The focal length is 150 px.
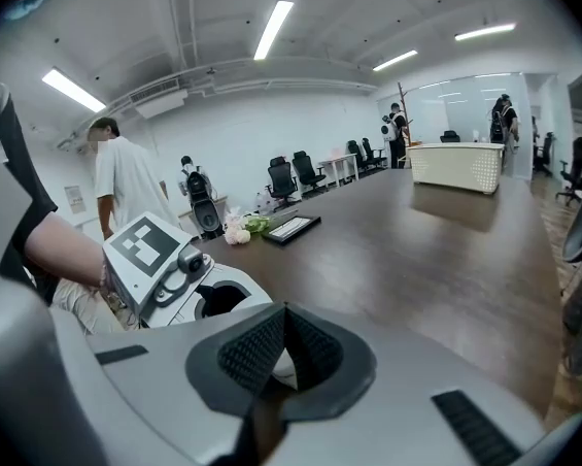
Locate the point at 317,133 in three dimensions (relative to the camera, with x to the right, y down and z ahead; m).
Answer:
(0.696, -2.561, 3.562)

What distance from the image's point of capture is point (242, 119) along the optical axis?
2.902 meters

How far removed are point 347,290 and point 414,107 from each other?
5.506 metres

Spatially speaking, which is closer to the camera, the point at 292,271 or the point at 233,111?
the point at 292,271

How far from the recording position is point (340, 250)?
1.008 ft

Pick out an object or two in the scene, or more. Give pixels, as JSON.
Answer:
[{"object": "lid", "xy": [283, 369]}]

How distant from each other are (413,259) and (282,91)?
176.17 inches

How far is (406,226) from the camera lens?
304 millimetres

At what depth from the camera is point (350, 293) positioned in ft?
0.683

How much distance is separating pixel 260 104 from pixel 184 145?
192.4 cm

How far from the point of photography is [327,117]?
3.521m

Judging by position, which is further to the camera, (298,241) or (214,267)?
(298,241)

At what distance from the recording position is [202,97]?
244.3 cm

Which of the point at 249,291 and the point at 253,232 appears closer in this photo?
the point at 249,291

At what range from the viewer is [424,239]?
0.246 m

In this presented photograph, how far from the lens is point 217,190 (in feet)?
10.291

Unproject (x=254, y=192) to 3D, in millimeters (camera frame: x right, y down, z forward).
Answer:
(-826, -931, 3438)

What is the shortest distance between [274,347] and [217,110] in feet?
13.379
